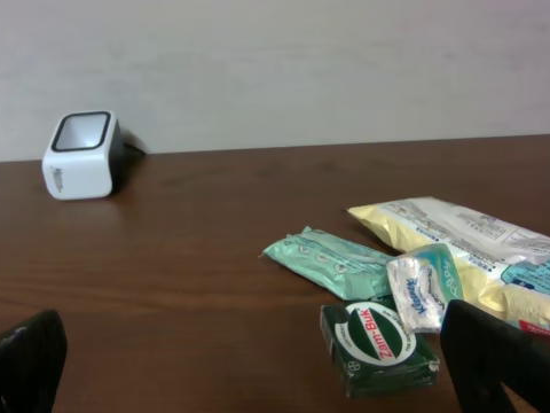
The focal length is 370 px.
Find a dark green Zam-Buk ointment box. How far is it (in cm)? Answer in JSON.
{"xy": [384, 360], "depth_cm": 24.5}
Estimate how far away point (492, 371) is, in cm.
7.8
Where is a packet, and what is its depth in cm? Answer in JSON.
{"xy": [336, 263], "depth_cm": 31.9}
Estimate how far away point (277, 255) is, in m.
0.35
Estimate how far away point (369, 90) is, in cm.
56.2
